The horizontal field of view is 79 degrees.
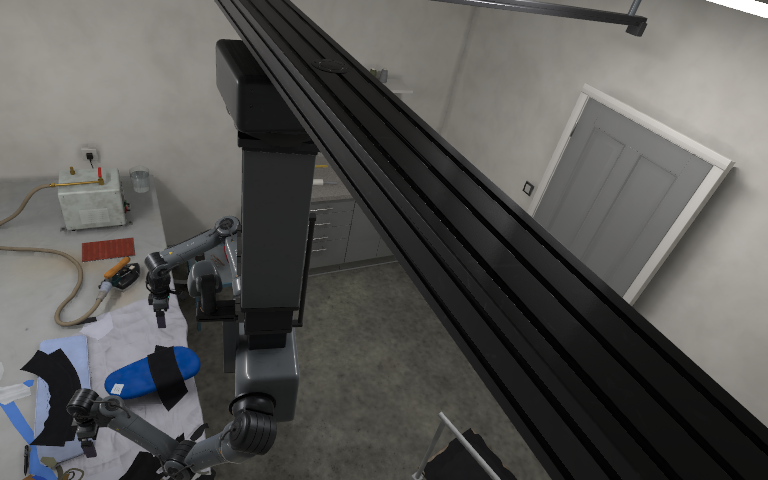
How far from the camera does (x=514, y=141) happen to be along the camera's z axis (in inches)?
136.08

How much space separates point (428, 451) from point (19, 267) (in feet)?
7.40

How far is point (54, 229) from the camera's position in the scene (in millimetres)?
2688

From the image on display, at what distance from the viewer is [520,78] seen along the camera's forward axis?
130.94 inches

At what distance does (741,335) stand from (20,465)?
3144 mm

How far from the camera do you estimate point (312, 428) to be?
2.88 metres

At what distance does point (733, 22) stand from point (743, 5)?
121.2 cm

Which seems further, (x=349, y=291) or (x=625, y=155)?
(x=349, y=291)

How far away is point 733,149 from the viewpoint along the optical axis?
7.231 feet

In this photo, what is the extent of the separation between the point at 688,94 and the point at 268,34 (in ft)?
7.75

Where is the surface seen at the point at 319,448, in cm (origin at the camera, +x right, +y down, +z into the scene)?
(-38.6, 124.8, 279.0)

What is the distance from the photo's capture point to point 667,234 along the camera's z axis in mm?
2353

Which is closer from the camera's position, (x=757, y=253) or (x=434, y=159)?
(x=434, y=159)

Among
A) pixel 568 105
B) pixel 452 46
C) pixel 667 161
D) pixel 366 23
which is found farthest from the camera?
pixel 452 46

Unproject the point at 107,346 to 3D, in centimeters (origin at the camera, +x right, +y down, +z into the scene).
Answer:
(-127.7, 49.2, 215.3)

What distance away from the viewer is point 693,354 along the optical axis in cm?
249.2

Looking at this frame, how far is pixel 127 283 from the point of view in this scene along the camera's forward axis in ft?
7.96

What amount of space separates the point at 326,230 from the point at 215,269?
2360 millimetres

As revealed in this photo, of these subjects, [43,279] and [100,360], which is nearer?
[100,360]

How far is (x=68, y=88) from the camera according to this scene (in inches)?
109.90

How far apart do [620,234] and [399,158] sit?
96.98 inches

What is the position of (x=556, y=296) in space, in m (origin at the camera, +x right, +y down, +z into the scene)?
(0.141, 0.046, 0.382)

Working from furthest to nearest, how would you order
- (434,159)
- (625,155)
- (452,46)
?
(452,46) → (625,155) → (434,159)
